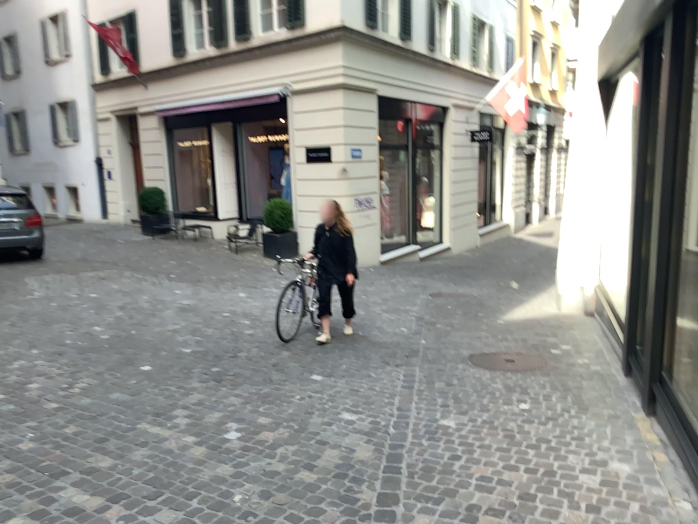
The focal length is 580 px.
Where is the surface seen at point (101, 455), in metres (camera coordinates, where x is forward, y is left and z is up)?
(3.31, 1.39, -1.11)

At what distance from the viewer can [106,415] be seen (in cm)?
395

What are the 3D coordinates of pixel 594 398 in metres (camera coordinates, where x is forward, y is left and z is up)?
(4.20, -1.83, -0.99)

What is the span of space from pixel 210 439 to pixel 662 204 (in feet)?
10.6

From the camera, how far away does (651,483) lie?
2.94 meters

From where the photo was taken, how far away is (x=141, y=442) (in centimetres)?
352

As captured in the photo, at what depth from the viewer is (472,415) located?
4.02 m

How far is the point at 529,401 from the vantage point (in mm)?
4215

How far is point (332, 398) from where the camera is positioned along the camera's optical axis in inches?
175

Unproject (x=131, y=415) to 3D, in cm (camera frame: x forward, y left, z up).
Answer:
(397, 146, -105)

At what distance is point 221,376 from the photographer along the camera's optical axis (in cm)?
489

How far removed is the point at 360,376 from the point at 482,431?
148cm

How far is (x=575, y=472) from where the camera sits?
121 inches

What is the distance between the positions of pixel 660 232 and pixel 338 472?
2.54 metres

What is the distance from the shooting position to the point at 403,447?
139 inches
